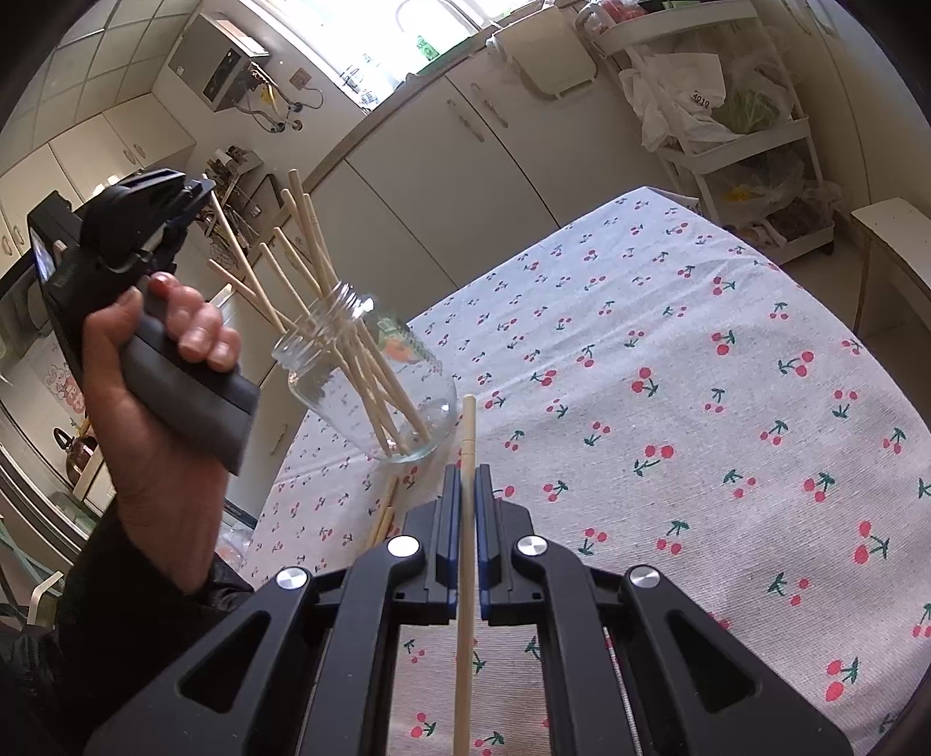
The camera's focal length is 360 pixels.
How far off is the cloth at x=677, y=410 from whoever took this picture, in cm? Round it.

14

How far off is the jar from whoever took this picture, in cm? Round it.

19

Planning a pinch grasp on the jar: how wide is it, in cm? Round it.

8

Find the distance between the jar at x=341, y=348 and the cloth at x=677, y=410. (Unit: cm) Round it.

18

